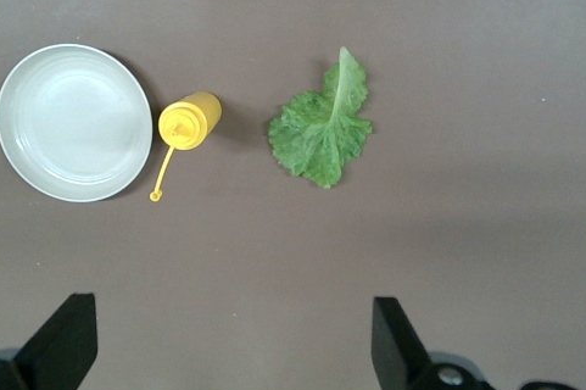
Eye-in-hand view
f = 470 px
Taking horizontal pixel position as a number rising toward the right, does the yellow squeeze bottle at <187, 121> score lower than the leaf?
Yes
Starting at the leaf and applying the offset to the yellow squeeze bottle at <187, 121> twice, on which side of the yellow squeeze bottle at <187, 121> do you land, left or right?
Left
